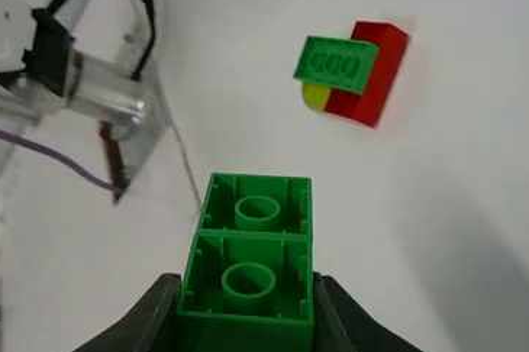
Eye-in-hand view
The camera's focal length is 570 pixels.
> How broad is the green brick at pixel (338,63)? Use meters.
About 0.030 meters, judging by the image.
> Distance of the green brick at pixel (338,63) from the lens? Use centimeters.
That's 36.8 centimeters.
